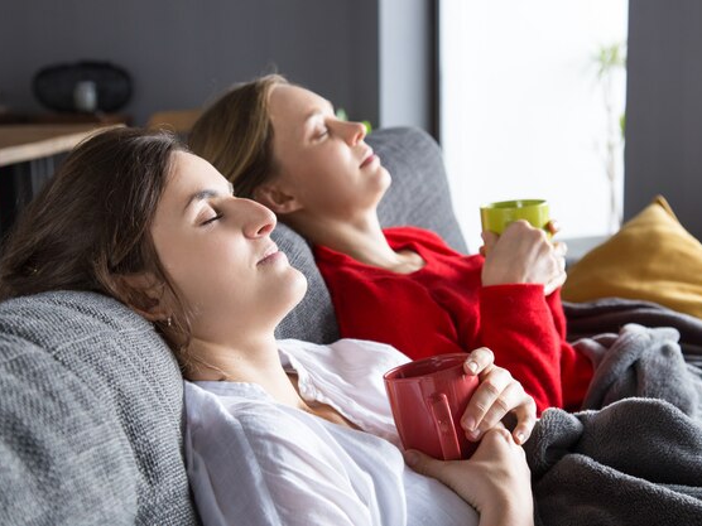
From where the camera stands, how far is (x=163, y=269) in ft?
3.94

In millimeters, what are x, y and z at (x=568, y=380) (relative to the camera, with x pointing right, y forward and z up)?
(350, 1854, -189)

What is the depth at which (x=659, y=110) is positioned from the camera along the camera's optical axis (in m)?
2.97

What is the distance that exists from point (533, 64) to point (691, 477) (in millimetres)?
3256

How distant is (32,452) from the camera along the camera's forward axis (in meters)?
0.81

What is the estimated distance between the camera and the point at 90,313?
3.38ft

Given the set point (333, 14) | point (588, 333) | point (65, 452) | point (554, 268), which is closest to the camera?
point (65, 452)

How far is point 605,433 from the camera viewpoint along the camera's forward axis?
1376 mm

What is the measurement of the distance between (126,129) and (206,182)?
108mm

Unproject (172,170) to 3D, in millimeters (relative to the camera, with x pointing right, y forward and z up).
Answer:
(-193, 1246, 100)

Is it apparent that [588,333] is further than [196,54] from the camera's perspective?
No

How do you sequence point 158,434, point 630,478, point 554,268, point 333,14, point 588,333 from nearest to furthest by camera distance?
1. point 158,434
2. point 630,478
3. point 554,268
4. point 588,333
5. point 333,14

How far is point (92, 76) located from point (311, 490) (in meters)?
5.06

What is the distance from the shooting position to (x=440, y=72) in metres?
4.97

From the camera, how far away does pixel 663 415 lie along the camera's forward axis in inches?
53.7

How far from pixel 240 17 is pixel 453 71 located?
1317 mm

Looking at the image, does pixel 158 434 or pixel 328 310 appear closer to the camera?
pixel 158 434

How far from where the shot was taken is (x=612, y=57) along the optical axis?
405 centimetres

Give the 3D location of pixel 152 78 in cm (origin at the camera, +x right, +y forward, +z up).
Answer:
(-101, 586, 94)

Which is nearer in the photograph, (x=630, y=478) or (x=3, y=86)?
(x=630, y=478)

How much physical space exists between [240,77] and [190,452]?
4.81 m

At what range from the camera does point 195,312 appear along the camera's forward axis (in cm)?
122

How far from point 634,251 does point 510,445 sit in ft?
3.70
